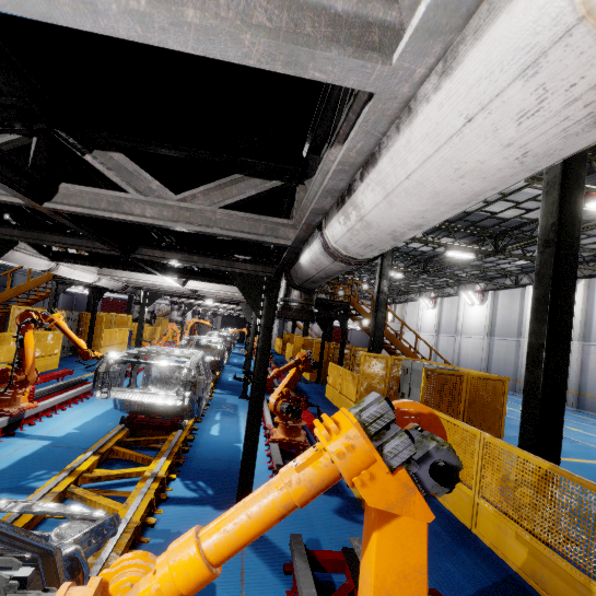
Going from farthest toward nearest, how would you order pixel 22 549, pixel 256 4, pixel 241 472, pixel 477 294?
1. pixel 477 294
2. pixel 241 472
3. pixel 22 549
4. pixel 256 4

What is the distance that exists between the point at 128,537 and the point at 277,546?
1757 mm

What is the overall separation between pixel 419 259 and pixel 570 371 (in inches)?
458

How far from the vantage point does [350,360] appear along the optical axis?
1544 cm

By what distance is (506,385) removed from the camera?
7.68m

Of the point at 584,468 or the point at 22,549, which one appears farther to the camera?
the point at 584,468

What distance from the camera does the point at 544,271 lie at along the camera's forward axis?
19.4 feet

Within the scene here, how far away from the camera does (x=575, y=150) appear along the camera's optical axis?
0.90 metres

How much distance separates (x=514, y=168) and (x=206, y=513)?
5.40 meters

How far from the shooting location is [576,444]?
12057mm

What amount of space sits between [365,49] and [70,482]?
5952 mm

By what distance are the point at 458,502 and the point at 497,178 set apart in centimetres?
628

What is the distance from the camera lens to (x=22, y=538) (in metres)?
1.58

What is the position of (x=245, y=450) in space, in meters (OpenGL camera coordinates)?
(-0.70, -2.04, -4.58)

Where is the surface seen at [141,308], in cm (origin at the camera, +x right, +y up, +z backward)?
(-547, -40, -1209)

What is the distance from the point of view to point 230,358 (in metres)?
25.7

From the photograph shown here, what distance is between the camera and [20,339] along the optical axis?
657 centimetres

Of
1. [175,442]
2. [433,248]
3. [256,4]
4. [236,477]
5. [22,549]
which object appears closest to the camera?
[256,4]

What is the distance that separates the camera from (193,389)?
6421 millimetres

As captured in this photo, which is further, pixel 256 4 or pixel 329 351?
pixel 329 351

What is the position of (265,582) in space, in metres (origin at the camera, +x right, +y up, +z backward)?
(-0.35, -3.04, -3.60)

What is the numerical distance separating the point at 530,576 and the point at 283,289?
4688mm
